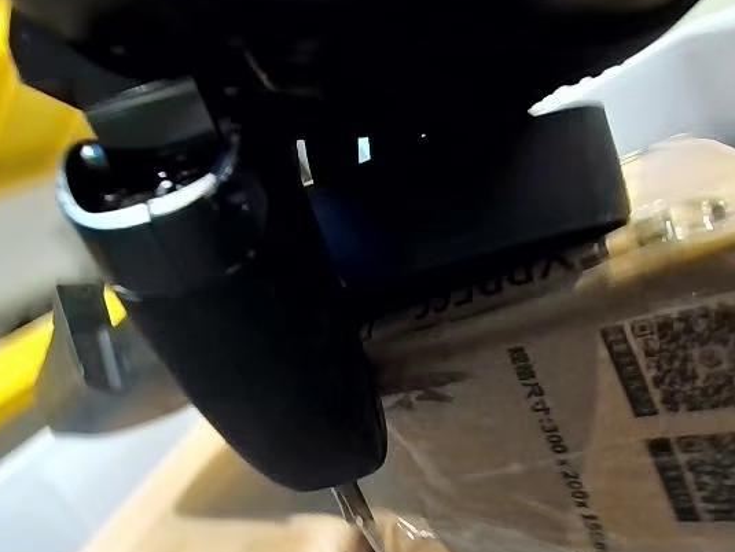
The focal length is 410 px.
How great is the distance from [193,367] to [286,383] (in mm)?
15

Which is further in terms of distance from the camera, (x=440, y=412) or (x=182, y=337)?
(x=440, y=412)

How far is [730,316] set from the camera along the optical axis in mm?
63

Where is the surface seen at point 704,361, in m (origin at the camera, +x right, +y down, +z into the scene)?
(0.054, 0.014, 0.066)

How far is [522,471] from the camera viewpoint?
8.3cm

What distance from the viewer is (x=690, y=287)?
6.3cm

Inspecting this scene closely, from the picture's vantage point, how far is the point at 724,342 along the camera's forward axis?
0.211 feet

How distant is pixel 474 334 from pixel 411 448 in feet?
0.111

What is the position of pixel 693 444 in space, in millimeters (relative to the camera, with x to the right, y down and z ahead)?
(57, 29, 72)

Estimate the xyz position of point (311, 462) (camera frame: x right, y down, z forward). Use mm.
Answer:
(-10, 34, 74)

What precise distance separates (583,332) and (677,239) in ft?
0.063

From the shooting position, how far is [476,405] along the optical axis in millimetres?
78

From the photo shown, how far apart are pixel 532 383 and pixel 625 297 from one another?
21 millimetres

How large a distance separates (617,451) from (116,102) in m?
0.097

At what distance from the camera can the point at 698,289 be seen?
0.205 ft

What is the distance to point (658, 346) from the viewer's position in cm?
6.7

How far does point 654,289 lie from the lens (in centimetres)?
6.4

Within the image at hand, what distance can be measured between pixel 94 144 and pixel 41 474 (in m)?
0.369

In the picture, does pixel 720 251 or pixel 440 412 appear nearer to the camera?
pixel 720 251

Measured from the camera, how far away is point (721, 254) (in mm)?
60
